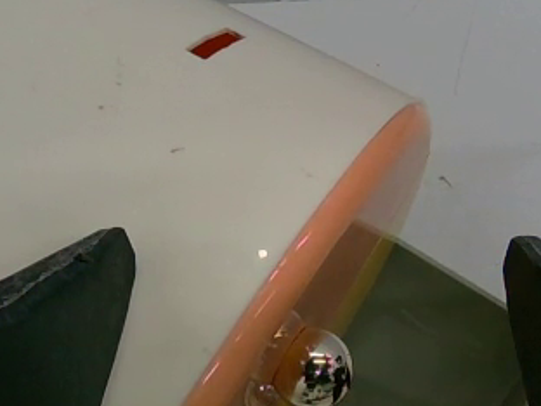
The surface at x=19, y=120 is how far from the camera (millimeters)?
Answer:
174mm
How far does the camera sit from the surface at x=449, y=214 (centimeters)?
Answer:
44.2cm
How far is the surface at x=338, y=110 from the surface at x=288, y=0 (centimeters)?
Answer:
36.4cm
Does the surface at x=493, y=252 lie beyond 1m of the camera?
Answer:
no
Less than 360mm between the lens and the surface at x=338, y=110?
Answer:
yes
